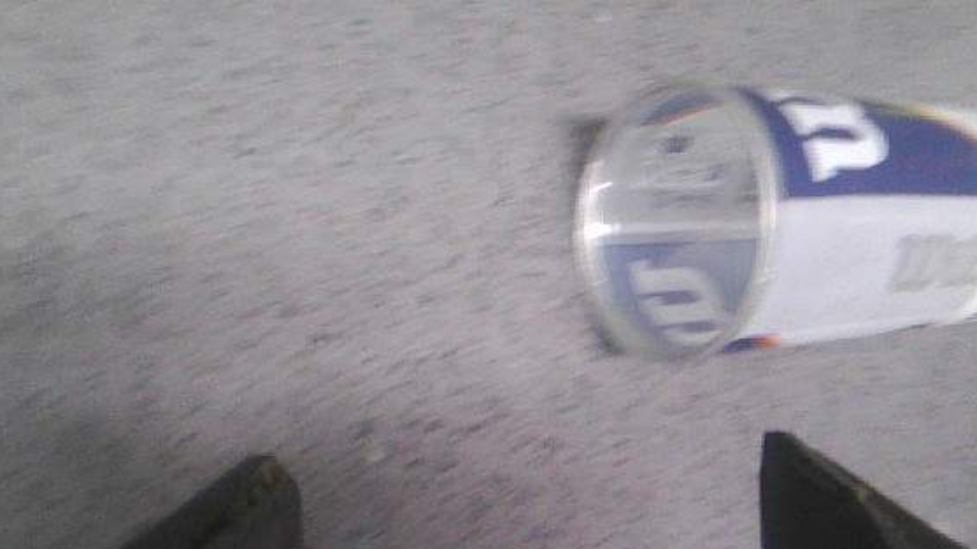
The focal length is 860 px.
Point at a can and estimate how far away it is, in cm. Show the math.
Position in the image: (865, 241)
Edge pixels: (832, 95), (832, 339)
Span in pixels = 339 - 95 = 244 px
True span ≈ 6.8 cm
Distance = focal length · true span / span in pixels = 860 · 6.8 / 244 = 24.0 cm
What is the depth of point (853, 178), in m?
0.220
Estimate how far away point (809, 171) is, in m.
0.211
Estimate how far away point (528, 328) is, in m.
0.247
